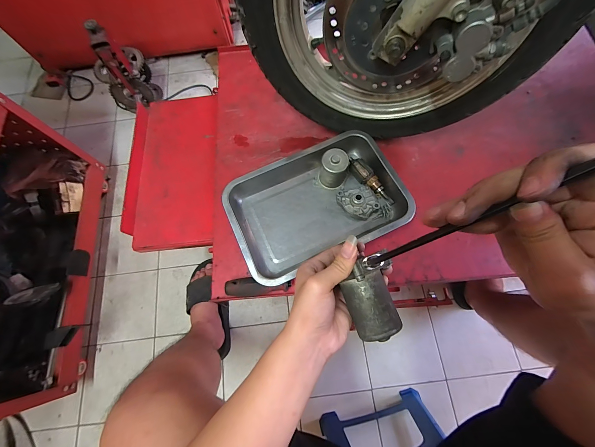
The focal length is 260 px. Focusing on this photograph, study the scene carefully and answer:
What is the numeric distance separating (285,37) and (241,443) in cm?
49.6

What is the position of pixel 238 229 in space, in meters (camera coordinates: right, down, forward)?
(-0.103, 0.011, 0.458)

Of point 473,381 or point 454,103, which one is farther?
point 473,381

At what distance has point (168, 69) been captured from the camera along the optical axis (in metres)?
1.069

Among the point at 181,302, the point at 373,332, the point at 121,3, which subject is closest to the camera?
the point at 373,332

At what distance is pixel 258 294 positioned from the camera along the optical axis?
43.9cm

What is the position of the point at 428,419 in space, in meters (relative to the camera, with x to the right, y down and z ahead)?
(0.283, 0.422, 0.563)

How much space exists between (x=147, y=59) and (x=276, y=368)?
4.183 feet

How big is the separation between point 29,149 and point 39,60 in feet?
1.827

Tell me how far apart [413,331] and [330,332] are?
23.12 inches

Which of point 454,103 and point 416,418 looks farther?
point 416,418

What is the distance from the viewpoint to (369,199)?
488mm

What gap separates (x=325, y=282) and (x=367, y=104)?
14.59 inches

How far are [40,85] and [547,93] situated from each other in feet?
5.494

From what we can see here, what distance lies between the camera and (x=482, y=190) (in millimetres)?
158

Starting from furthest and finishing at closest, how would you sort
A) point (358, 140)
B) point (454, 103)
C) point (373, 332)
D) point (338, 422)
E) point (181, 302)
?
point (181, 302), point (338, 422), point (358, 140), point (454, 103), point (373, 332)

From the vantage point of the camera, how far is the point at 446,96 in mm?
430

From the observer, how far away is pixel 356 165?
1.641 feet

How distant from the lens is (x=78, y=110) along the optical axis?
1.026 m

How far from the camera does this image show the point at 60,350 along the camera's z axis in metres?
0.653

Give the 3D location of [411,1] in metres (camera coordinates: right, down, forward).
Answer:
(0.120, -0.235, 0.275)

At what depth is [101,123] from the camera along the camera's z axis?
1.000m

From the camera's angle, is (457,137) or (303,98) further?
(457,137)
